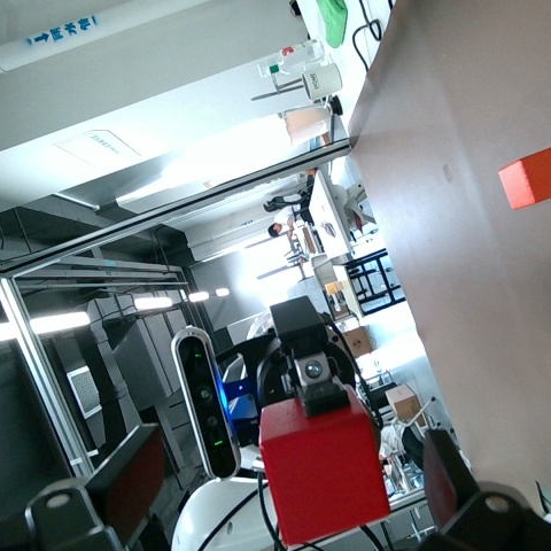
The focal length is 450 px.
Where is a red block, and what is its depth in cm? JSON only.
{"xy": [538, 177], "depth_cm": 45.7}
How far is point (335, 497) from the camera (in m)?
0.278
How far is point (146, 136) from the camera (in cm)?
290.8
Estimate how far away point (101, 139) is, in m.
2.742
